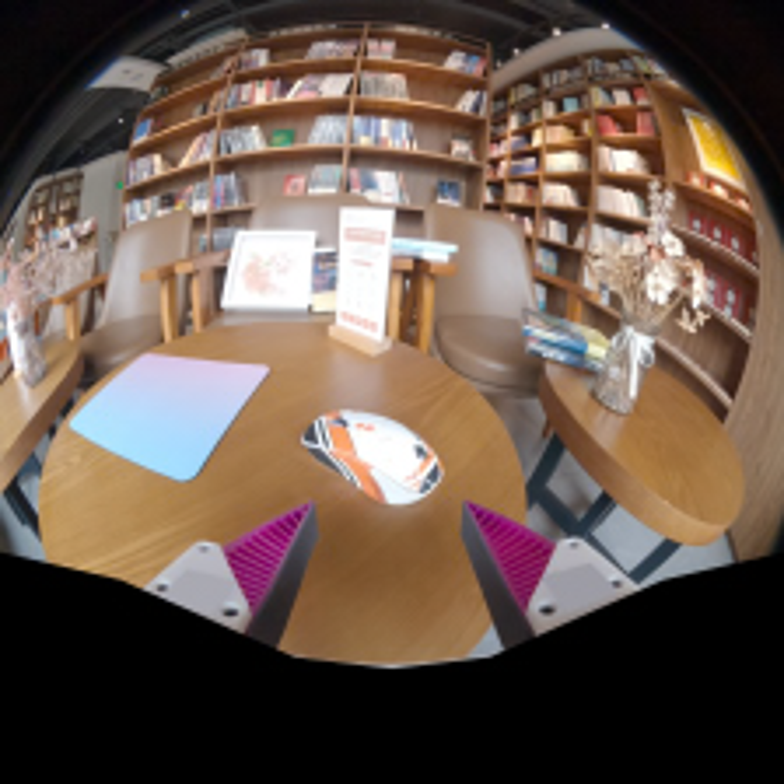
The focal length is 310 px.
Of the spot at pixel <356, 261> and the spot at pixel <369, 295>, the spot at pixel <369, 295> is lower.
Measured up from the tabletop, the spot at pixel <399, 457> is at 3cm.
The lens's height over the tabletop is 20cm.
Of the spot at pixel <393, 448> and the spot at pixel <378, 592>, the spot at pixel <393, 448> is higher.
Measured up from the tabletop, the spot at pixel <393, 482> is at 2cm.
